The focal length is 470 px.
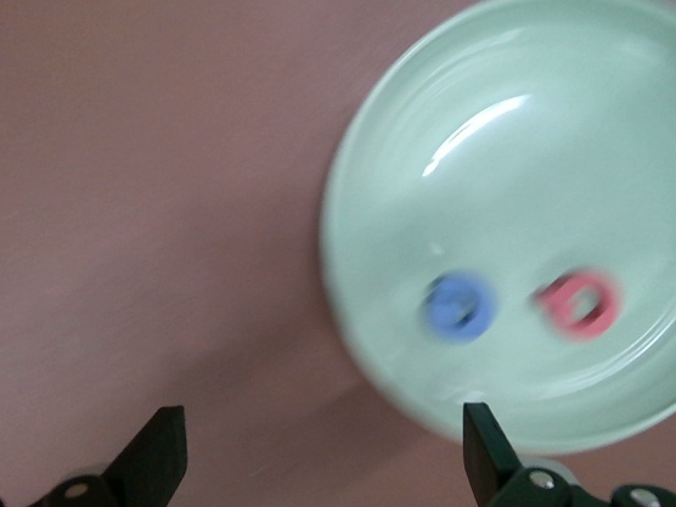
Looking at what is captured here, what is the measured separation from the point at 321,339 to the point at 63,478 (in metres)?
0.151

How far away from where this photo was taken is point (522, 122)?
0.682 ft

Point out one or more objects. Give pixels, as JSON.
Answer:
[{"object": "blue ring-shaped letter", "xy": [460, 305]}]

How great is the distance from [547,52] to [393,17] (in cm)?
7.0

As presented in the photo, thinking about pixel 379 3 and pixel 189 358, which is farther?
pixel 189 358

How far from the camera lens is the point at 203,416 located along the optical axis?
9.39 inches

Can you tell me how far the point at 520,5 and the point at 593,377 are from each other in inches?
6.76

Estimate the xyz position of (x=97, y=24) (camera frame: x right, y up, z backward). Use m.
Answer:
(-0.106, 0.101, -0.208)

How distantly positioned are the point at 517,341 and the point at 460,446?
6.3 cm

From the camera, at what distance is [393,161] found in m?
0.211

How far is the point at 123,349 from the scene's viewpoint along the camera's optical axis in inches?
9.19

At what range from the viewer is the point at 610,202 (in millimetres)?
213

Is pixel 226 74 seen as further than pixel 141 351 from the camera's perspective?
No

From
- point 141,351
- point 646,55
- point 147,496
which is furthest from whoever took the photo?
point 141,351

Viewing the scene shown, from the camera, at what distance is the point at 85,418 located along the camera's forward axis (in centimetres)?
24.0

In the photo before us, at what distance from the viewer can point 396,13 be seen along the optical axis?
20.4 cm

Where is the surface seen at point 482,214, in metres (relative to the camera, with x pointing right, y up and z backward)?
(0.067, 0.018, -0.216)

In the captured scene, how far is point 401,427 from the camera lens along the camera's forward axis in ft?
0.780
